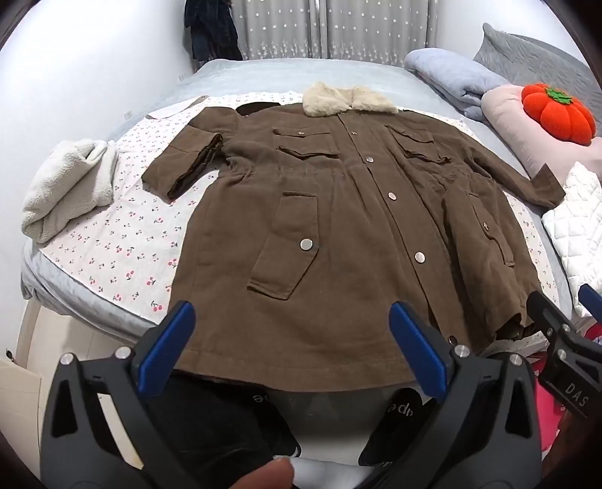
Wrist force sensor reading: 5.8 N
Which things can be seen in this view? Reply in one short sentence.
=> There is a coat, a bed, a patterned sheet, folded blankets, pillows, a pumpkin-shaped cushion, curtains and gripper fingers.
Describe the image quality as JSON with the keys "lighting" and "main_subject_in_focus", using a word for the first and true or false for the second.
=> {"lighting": "bright", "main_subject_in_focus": true}
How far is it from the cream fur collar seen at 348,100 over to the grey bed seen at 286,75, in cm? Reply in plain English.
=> About 52.9 cm.
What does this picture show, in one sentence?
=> A brown coat with a pale fluffy collar is spread out on a bed, with black and blue gripper parts in the foreground.
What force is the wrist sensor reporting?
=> The wrist sensor reports a force of 5.8 N.
